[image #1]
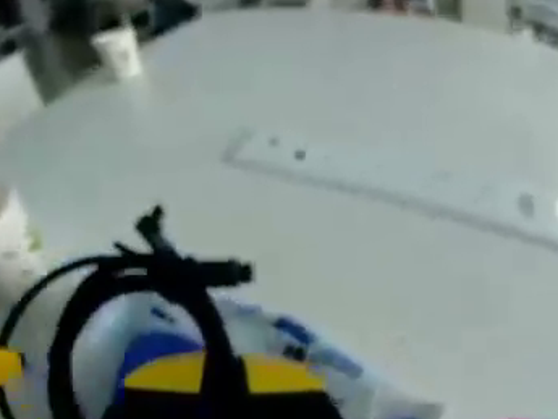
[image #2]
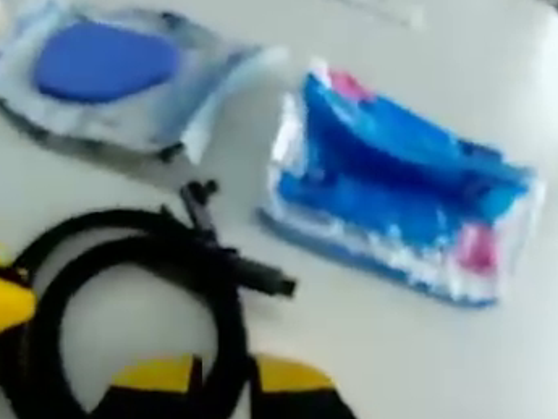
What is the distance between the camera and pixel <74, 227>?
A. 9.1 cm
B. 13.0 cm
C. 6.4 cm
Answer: B.
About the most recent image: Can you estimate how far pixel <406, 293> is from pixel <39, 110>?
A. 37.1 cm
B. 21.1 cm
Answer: B.
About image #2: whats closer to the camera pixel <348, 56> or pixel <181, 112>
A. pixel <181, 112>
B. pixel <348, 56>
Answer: A.
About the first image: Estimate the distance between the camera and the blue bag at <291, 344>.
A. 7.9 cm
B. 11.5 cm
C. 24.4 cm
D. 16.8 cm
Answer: D.
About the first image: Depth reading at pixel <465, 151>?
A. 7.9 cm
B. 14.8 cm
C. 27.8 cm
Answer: C.
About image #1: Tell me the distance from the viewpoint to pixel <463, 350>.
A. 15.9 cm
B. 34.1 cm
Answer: A.
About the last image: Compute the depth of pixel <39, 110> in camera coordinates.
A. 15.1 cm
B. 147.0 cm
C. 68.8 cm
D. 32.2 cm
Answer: A.
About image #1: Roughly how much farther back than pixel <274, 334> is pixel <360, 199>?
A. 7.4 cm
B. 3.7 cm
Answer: A.
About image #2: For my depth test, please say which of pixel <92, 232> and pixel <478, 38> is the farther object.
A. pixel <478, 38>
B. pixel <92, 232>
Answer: A.
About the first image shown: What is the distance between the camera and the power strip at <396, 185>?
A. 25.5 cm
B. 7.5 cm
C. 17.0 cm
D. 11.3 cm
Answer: A.
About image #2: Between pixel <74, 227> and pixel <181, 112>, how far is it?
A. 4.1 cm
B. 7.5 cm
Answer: B.
